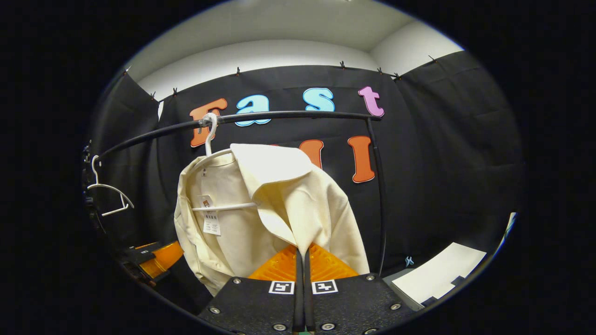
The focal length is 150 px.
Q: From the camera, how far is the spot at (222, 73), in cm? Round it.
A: Approximately 82 cm.
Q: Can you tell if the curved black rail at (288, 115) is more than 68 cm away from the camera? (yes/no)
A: No.
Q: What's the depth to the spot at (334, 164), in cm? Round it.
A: Approximately 84 cm.
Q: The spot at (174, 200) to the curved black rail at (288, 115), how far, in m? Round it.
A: Approximately 1.02 m.
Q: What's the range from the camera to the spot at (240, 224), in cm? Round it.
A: Approximately 23 cm.
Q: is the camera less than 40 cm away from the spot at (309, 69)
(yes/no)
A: No.
